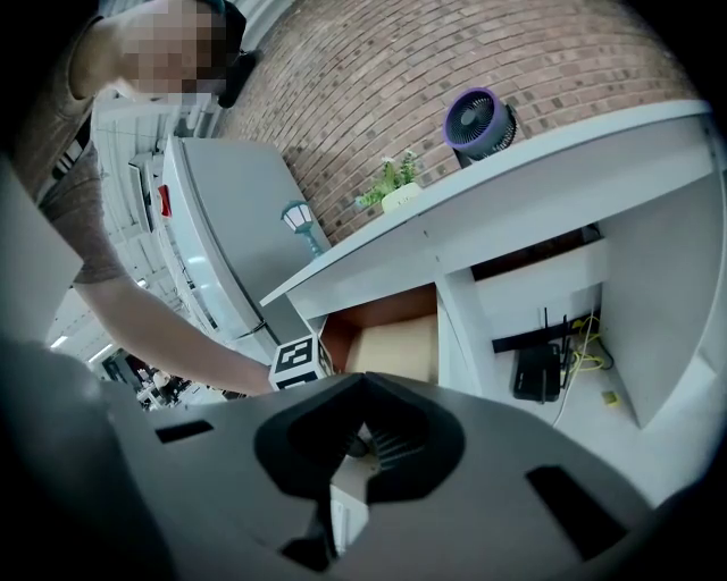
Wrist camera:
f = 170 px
- the small plant at pixel 399,188 distance from lens: 386 millimeters
- farther item, point 422,187 vs the open drawer at pixel 392,339: point 422,187
- the lamp at pixel 301,221 observed depth: 380 millimeters
- shallower of point 485,186 and point 235,292: point 485,186
- estimated depth of point 481,288: 550 millimeters
- the small plant at pixel 399,188 / the open drawer at pixel 392,339 distance: 362 millimeters
- distance from point 481,288 to point 431,257: 509 millimeters
- how much farther point 392,156 is than point 431,257: 387 millimeters
